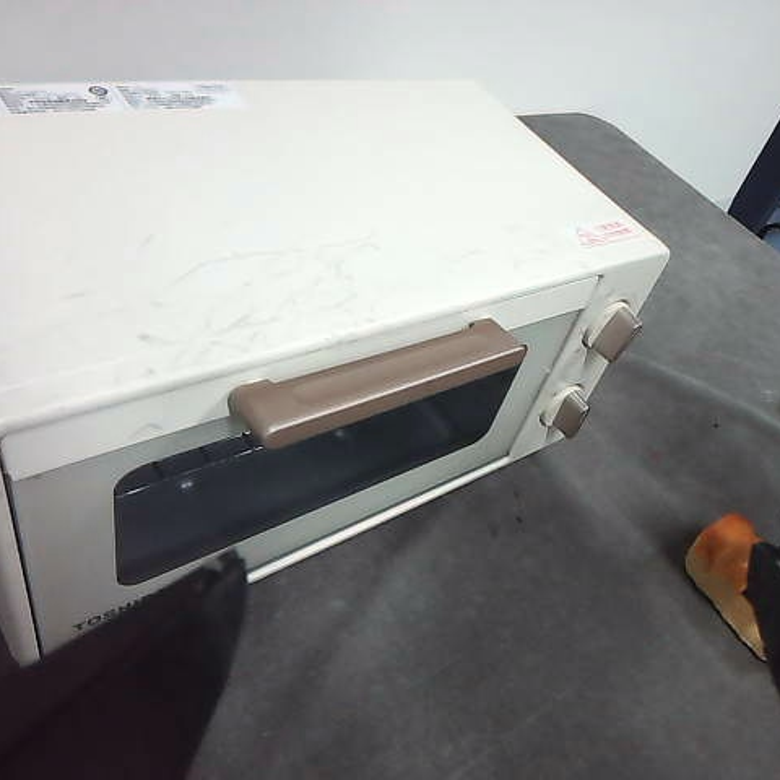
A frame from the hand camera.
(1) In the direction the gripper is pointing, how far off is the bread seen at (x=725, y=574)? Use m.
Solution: 0.333
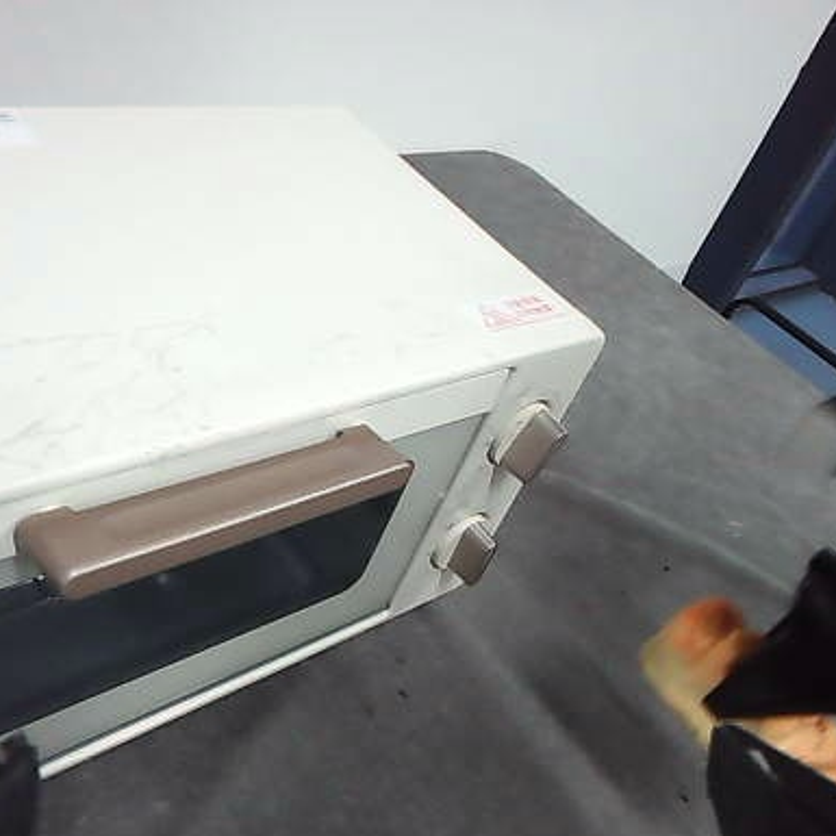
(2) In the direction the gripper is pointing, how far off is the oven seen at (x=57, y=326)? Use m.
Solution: 0.218
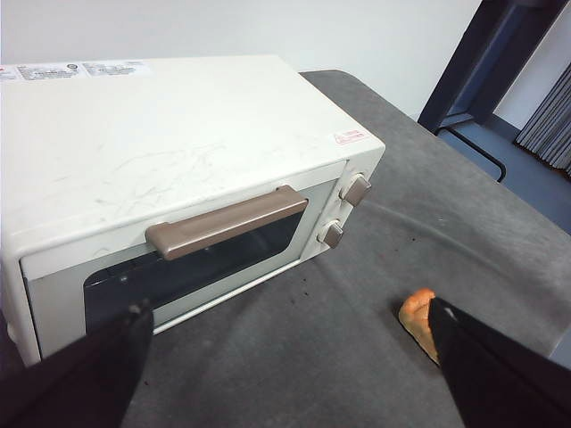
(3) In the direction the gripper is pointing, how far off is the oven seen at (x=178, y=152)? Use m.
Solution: 0.218
